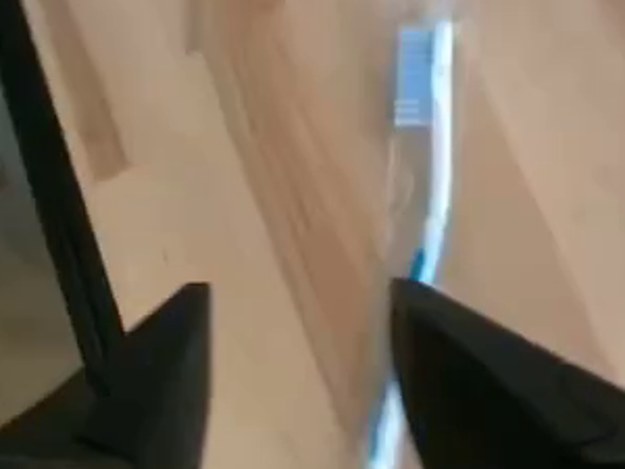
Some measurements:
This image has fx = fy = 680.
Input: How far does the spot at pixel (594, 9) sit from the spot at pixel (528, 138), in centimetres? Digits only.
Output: 3.7
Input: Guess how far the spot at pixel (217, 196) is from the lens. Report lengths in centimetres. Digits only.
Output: 21.4
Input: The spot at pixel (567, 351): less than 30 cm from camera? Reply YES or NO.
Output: YES
